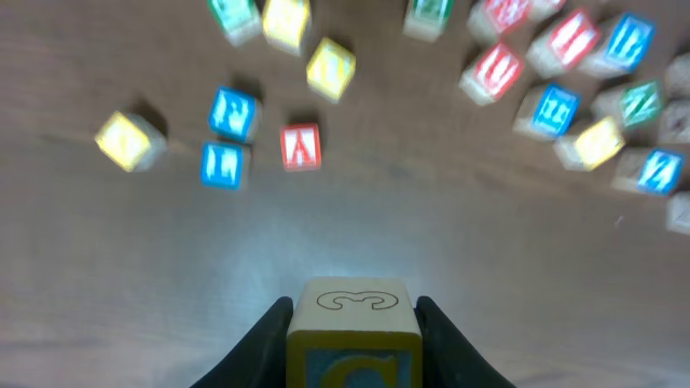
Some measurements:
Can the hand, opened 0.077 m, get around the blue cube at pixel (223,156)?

Yes

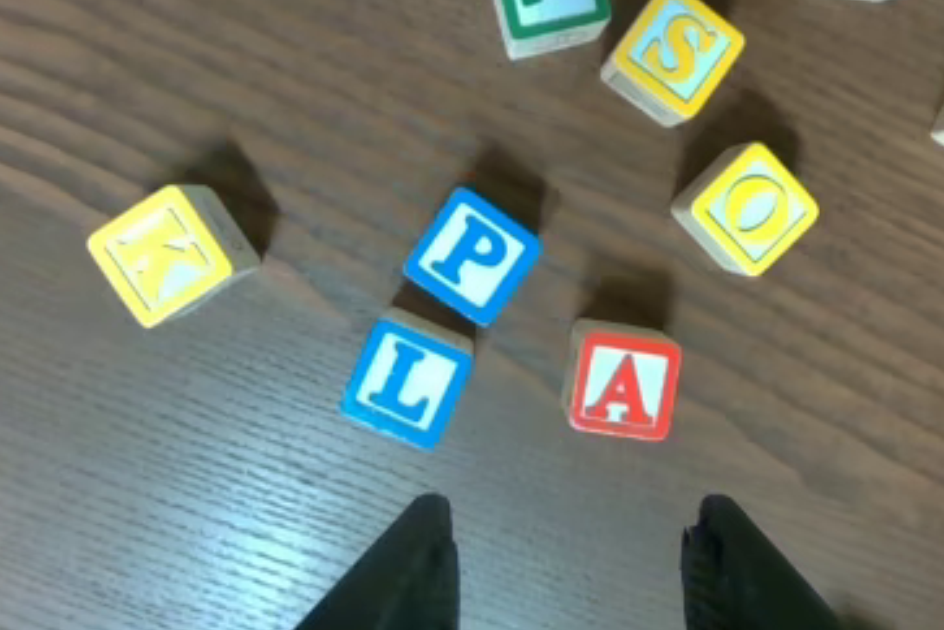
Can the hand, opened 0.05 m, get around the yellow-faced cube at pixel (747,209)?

Yes

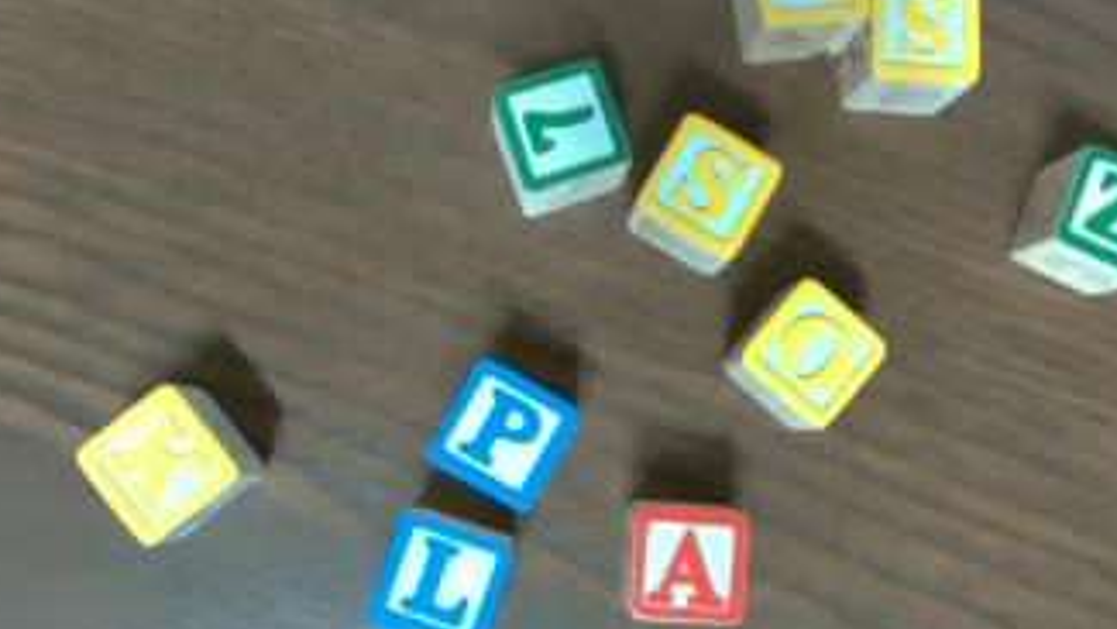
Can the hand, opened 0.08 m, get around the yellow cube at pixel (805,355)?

Yes

